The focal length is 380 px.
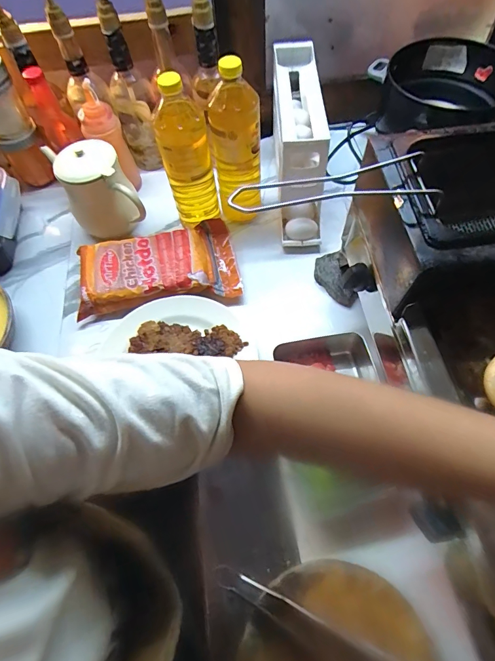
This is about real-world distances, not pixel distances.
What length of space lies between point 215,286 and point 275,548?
385mm

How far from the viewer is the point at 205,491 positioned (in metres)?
0.507

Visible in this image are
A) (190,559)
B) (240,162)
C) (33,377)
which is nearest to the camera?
(33,377)

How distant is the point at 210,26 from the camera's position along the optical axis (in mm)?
611

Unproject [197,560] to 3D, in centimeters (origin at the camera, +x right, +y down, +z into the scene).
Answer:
(-6.2, 28.4, 47.1)

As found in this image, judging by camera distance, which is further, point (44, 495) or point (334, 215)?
point (334, 215)

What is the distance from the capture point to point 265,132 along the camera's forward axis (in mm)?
828

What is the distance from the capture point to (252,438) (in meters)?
0.237

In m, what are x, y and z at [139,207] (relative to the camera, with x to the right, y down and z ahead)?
(-0.181, -0.206, 0.633)

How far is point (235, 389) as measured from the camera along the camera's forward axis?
0.229m

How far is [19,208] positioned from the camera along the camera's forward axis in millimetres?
759

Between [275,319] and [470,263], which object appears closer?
[470,263]

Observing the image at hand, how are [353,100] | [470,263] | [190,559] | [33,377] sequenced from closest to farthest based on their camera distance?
[33,377], [470,263], [190,559], [353,100]

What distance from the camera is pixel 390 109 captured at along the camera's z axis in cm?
69.2

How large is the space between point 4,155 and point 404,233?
76.0 cm

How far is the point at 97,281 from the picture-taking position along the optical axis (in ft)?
2.032

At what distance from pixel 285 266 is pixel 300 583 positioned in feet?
1.528

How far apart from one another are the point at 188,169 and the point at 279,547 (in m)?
0.543

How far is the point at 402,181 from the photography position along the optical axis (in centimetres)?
41.8

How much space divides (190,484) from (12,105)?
27.30 inches

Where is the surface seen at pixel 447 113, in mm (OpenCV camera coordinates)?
(337, -366, 630)

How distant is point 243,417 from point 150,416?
5.5cm

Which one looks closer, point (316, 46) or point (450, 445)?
point (450, 445)
